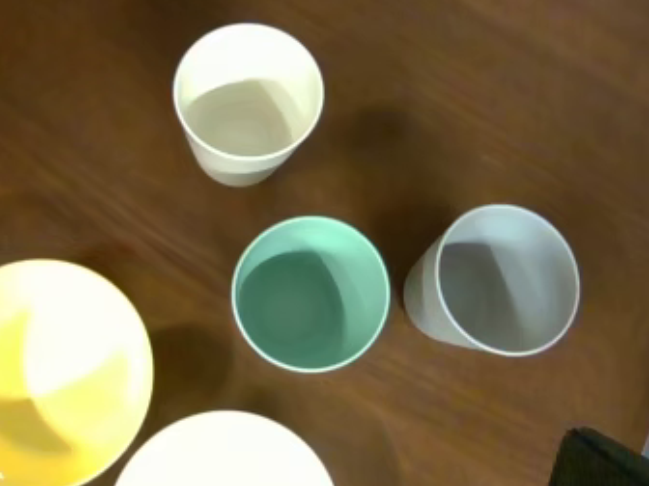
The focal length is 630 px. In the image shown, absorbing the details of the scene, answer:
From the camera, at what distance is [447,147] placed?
16.96 inches

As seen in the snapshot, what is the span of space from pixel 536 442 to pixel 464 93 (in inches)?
9.15

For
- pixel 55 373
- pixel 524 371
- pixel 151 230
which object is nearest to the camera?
pixel 55 373

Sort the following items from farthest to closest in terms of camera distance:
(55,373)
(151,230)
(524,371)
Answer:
1. (524,371)
2. (151,230)
3. (55,373)

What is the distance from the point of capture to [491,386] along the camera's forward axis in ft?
1.320

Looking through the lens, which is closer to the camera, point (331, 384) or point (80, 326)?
point (80, 326)

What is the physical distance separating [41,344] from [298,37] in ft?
0.851

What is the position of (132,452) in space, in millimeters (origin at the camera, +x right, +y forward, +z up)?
(-112, 355, -122)

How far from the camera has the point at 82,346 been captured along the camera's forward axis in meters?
0.357

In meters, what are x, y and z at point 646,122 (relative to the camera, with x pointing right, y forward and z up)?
(0.224, 0.463, 0.085)

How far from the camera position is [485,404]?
0.399 m

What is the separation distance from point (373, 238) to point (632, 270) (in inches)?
6.93

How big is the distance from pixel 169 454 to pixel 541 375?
0.235 meters

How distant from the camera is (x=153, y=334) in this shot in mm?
369

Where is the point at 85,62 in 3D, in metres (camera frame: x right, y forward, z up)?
(-0.156, 0.397, 0.118)

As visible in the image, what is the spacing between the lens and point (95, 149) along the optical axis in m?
0.386

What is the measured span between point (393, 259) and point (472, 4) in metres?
0.197

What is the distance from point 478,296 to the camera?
40.4 cm

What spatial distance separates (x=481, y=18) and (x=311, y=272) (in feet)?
0.745

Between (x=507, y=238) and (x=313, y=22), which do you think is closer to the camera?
(x=507, y=238)

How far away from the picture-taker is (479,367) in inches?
15.89

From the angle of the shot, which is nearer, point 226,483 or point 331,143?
point 226,483

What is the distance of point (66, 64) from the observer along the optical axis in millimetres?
394
